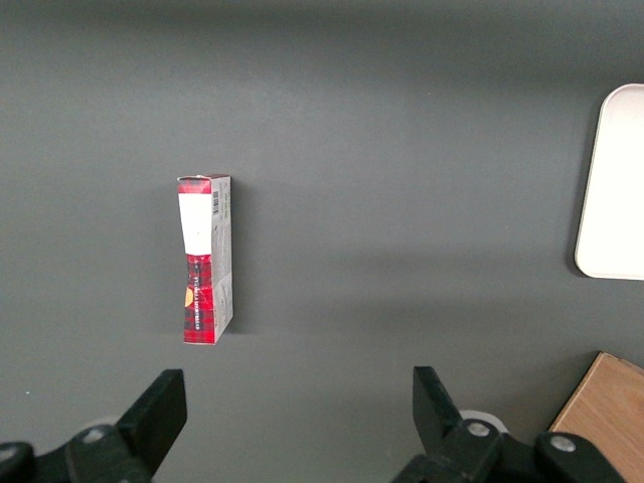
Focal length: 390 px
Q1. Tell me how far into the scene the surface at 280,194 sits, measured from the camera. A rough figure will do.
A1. Roughly 21 inches.

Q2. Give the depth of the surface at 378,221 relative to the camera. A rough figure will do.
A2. Roughly 21 inches.

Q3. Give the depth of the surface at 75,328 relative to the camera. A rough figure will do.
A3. Roughly 22 inches.

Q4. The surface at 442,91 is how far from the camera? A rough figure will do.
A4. Roughly 20 inches.

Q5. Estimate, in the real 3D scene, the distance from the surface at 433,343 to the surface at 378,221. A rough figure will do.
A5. Roughly 8 inches.

